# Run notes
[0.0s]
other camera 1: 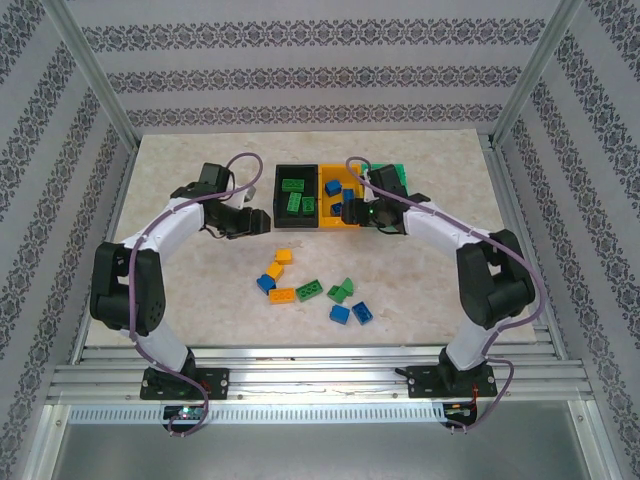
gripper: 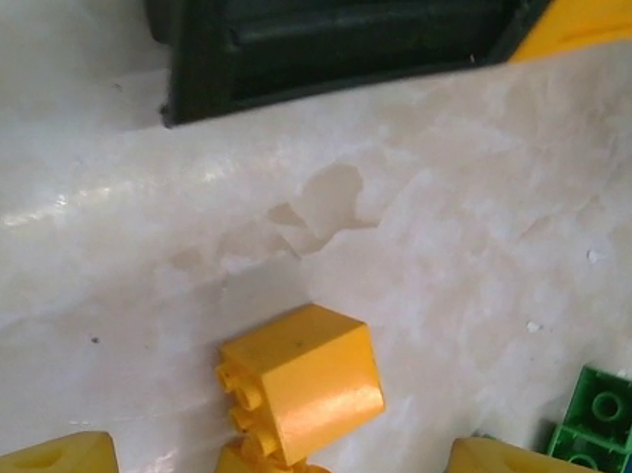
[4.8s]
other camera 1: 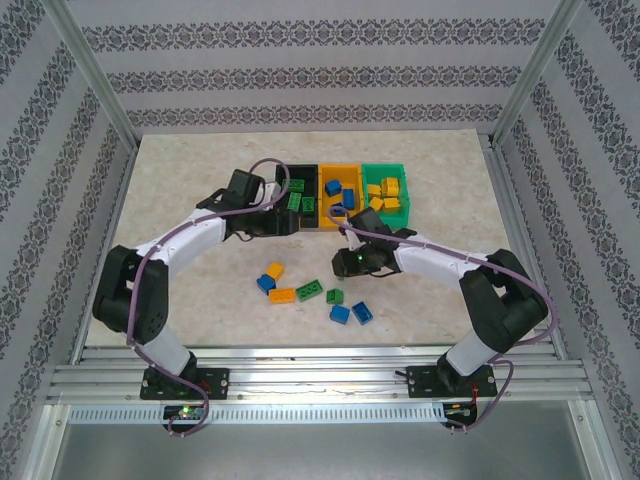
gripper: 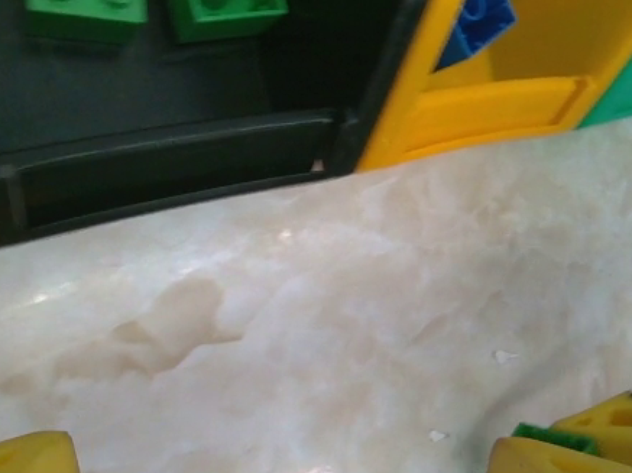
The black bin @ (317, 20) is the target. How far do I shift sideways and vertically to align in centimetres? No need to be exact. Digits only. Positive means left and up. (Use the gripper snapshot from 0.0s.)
[-1, +6]
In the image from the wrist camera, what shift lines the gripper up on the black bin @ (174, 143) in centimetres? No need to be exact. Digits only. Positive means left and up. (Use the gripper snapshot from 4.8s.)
[+3, +3]
